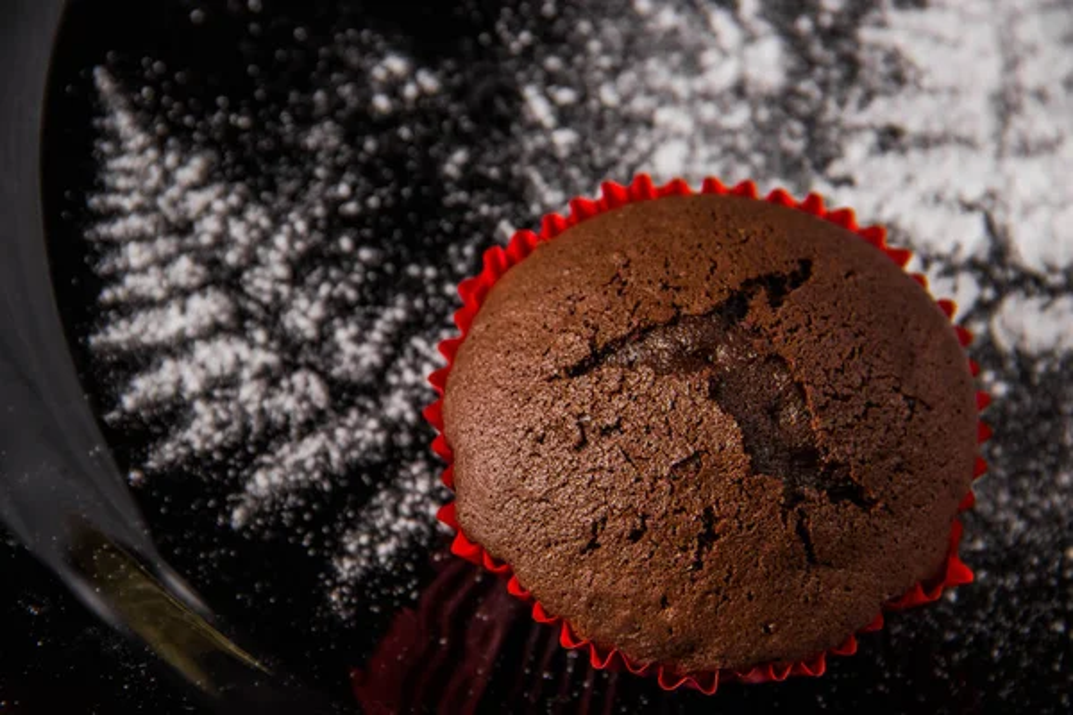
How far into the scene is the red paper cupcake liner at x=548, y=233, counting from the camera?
19.2 cm
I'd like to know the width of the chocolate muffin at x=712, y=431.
6.6 cm
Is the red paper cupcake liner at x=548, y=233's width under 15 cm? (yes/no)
Yes
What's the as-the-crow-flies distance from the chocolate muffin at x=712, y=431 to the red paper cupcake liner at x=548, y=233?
4.1 cm
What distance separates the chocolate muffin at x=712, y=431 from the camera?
16.8 cm
